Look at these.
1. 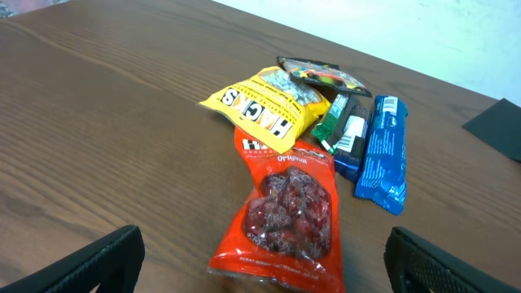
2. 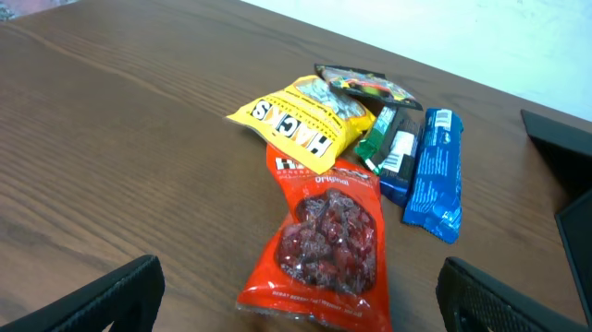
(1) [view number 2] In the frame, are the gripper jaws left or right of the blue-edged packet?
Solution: left
